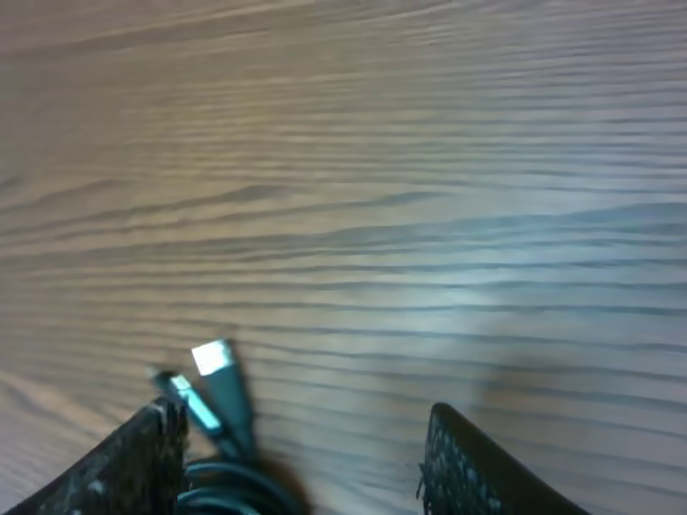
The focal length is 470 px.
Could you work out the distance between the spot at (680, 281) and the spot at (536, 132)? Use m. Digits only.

0.071

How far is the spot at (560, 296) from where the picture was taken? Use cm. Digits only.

17.1

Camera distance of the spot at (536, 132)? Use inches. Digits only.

7.2

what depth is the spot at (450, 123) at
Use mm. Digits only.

195

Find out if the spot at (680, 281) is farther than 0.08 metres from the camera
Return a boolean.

true

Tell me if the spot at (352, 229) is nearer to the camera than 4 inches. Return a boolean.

false

